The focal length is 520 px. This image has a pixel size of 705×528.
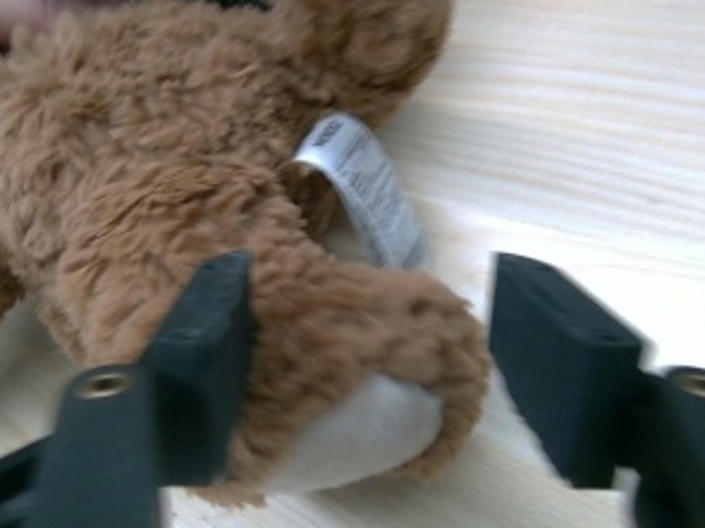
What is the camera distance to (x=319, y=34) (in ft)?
0.62

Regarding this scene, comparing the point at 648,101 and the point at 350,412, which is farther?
the point at 648,101

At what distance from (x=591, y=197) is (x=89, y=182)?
7.12 inches

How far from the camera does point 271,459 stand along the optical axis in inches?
4.01

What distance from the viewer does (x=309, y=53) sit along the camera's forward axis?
0.19 m

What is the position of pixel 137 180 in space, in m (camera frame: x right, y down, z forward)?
(-0.062, -0.024, 0.145)

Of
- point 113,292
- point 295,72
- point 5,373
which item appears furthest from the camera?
point 5,373

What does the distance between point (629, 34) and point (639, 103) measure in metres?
0.05

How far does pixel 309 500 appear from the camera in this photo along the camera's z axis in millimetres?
166

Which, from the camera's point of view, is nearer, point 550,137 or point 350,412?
point 350,412

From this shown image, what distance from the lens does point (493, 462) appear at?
161 mm

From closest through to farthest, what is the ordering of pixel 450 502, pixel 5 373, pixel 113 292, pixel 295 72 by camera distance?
pixel 113 292
pixel 450 502
pixel 295 72
pixel 5 373

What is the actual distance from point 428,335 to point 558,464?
0.04m

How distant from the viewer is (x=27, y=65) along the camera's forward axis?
170 mm

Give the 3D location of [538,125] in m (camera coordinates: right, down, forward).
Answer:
(0.082, -0.061, 0.233)

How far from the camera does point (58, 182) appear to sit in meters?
0.15

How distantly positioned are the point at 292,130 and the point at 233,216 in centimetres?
6.1

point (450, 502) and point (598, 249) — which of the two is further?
point (598, 249)

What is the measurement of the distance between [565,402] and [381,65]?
154mm

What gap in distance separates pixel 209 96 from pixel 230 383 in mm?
122

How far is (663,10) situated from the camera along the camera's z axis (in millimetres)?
258

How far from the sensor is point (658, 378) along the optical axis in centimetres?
7.2

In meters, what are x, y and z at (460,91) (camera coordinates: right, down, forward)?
(0.052, -0.084, 0.256)
